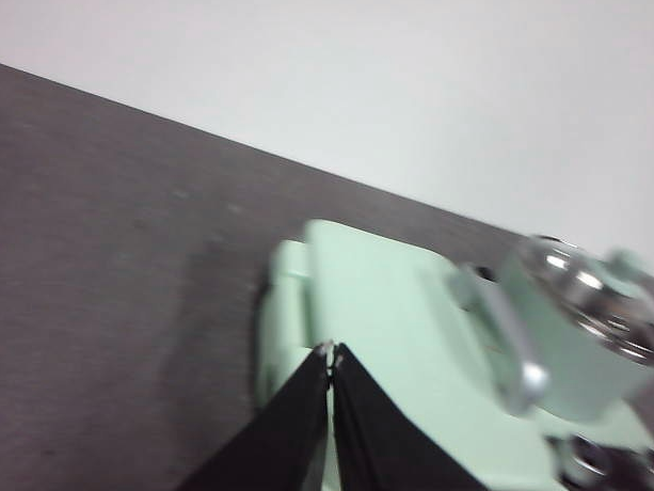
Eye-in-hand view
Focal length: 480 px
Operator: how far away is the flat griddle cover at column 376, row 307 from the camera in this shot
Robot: 37.7 cm
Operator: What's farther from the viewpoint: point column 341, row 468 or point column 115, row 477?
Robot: point column 115, row 477
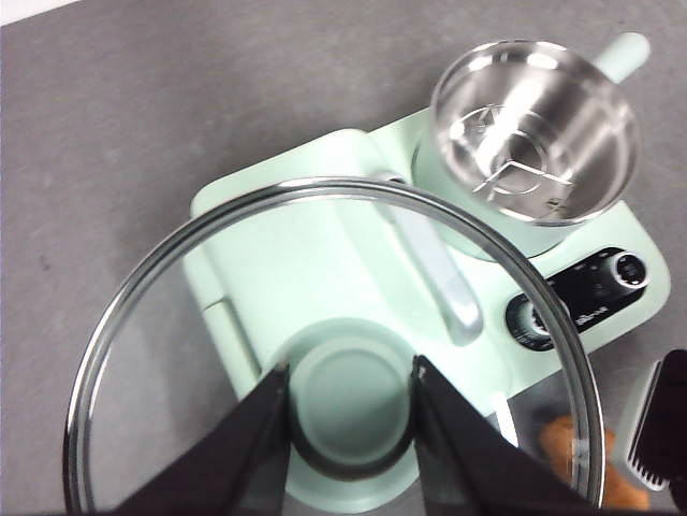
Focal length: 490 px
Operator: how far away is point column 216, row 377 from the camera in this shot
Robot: 42.7 cm
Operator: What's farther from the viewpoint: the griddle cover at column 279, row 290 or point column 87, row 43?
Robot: point column 87, row 43
